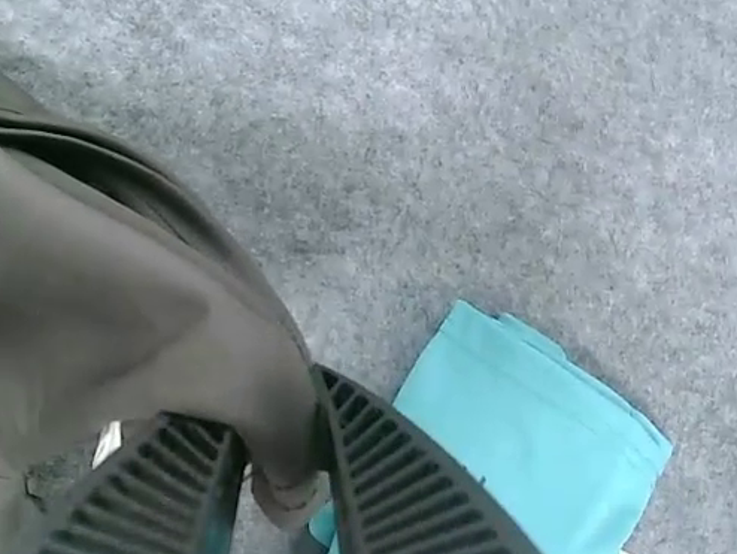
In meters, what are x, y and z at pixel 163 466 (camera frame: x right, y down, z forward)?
(-0.031, 0.029, 0.102)

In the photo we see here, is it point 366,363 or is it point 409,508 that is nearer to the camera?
point 409,508

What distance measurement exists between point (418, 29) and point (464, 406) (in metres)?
0.17

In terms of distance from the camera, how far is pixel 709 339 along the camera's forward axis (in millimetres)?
375

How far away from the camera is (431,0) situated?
31.6 cm

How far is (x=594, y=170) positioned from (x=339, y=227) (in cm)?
13.9

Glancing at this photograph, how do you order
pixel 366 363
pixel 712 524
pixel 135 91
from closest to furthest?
1. pixel 135 91
2. pixel 366 363
3. pixel 712 524

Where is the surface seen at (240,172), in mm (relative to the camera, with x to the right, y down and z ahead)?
(-56, -46, 291)

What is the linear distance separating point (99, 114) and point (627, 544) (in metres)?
0.34

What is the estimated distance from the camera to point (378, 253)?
12.28 inches

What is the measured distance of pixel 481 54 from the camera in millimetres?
325

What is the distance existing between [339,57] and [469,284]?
4.83 inches

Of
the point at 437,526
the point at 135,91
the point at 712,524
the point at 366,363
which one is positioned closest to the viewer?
the point at 437,526

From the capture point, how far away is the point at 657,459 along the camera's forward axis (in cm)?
33.6

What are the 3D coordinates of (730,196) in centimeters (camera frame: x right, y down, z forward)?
(19.6, -4.4, 37.5)

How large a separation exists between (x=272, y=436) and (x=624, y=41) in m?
0.31

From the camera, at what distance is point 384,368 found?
31.5 centimetres

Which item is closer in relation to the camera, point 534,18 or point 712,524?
point 534,18

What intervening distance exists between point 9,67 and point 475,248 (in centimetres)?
21.6

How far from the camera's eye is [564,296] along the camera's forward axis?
34.6cm

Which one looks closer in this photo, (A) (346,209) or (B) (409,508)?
(B) (409,508)

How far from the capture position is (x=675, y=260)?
366mm

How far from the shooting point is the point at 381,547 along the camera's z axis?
88mm
